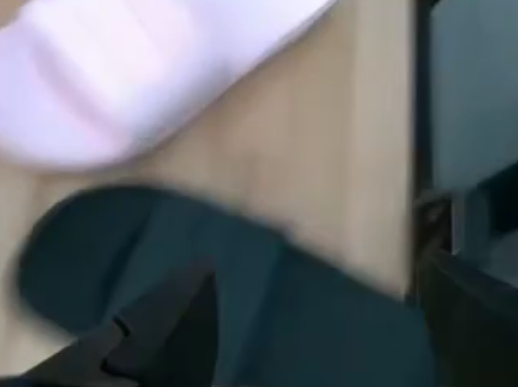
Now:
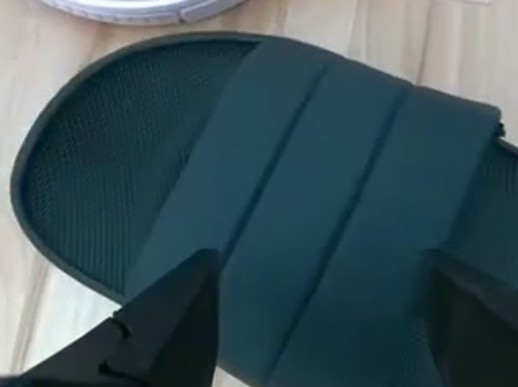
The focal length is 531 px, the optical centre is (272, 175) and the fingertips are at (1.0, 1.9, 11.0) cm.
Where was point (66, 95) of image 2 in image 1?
[51, 218]
